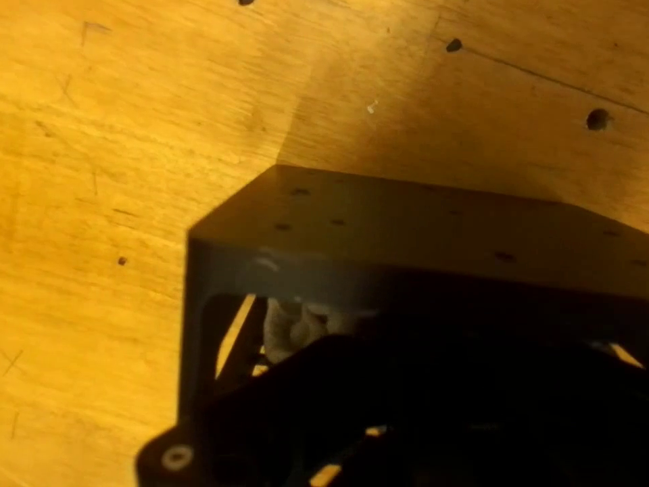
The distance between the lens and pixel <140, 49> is 21.4 cm.
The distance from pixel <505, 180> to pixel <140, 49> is 16.9 cm.
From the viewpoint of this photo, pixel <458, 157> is 22.0 cm away.
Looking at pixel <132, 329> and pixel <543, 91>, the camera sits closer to pixel <543, 91>.
